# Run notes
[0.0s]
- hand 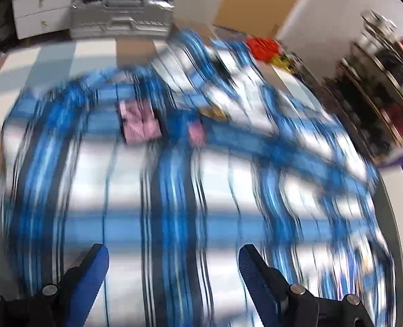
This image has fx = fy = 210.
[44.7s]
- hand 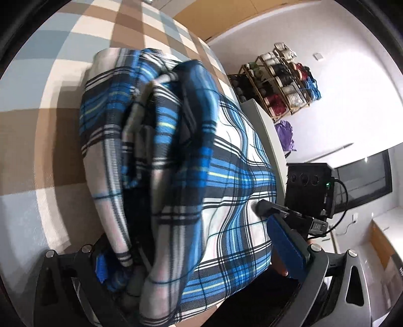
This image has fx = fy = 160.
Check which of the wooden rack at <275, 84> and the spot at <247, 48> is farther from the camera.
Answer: the spot at <247, 48>
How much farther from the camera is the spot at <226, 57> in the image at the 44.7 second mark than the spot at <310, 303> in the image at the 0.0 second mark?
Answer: 152.0 centimeters
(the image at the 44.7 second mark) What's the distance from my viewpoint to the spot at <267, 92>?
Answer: 115.2 centimeters
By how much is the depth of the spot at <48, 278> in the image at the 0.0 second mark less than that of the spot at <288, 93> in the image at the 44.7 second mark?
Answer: 90.9 centimeters
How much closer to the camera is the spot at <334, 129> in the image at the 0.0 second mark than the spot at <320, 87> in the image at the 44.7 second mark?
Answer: 67.9 centimeters
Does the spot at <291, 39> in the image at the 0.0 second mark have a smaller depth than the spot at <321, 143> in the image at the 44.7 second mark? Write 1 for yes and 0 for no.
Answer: 0
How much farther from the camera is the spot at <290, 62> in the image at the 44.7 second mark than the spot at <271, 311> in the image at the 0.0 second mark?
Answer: 88.3 centimeters
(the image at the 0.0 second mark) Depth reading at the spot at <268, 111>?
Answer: 28.3 centimeters
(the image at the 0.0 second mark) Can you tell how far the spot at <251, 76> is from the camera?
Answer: 30.7 centimeters
